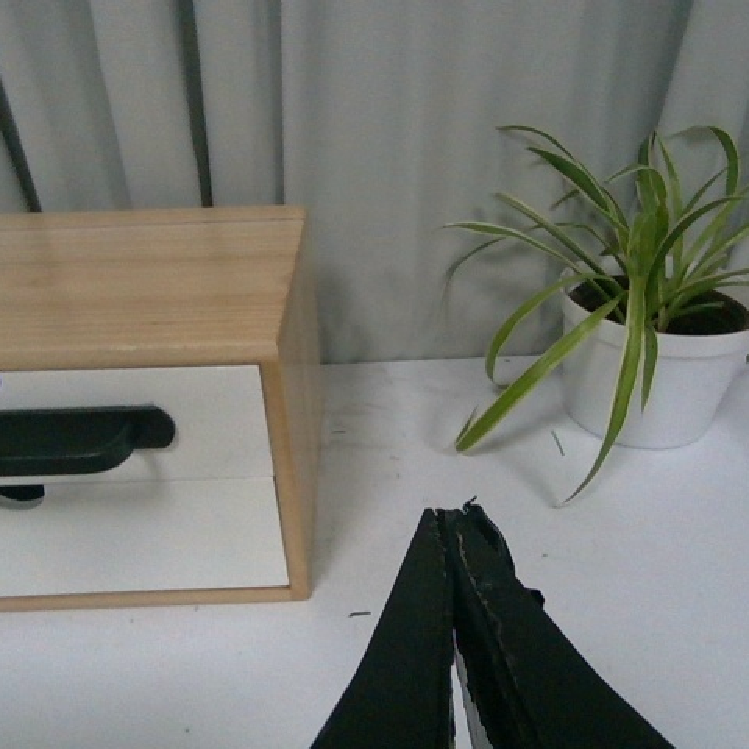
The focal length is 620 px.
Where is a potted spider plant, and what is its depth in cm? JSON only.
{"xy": [657, 339], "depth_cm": 49.2}
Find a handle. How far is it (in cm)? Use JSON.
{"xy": [61, 440], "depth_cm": 32.7}
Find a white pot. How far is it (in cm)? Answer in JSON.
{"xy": [699, 365], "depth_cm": 50.5}
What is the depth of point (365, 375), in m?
0.693
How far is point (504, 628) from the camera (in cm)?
7.2
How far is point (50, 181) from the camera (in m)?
0.560
